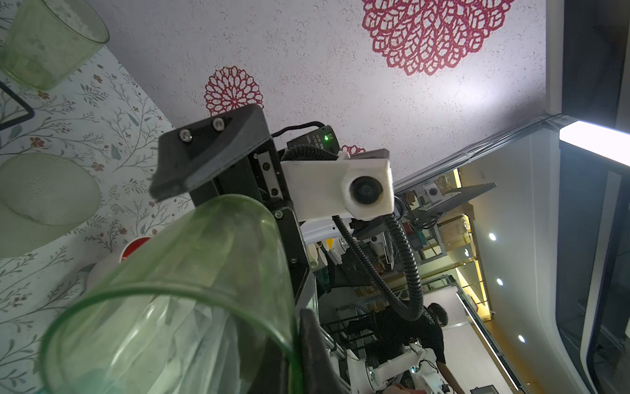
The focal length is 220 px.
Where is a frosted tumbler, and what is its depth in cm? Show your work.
Position in the image: (49, 192)
Endpoints: (50, 154), (50, 241)
Span in pixels = 241 - 154 = 87 px
Physical span ≈ 8.7 cm
Distance = focal length × physical span / span in pixels = 220 × 8.7 / 87 = 22.0 cm
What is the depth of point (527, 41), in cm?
55.3
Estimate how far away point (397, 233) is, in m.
0.163
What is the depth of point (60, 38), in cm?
29.9
